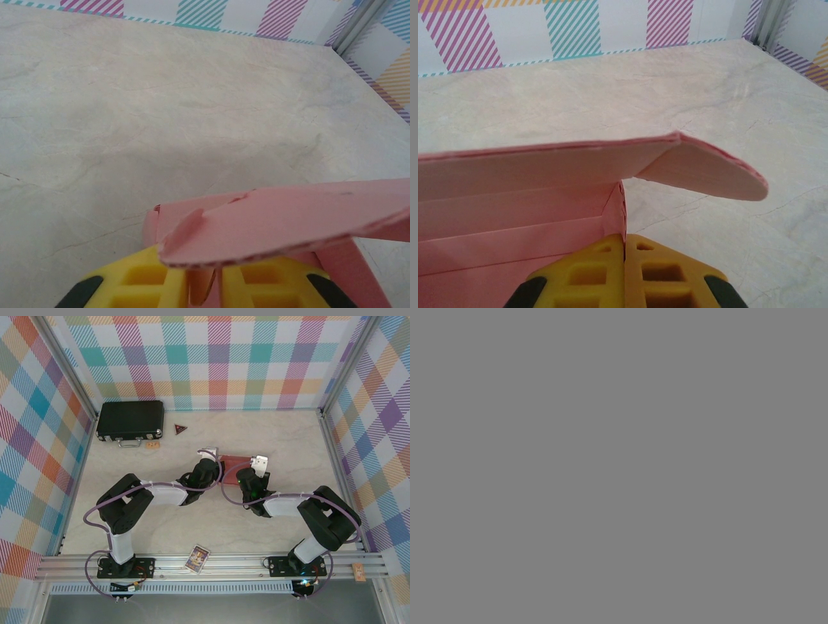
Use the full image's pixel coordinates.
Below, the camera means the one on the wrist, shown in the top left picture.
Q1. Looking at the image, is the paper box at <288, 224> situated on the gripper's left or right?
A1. right

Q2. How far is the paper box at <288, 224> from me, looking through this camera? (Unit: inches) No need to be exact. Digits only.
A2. 2

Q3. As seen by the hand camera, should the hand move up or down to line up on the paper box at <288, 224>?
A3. up

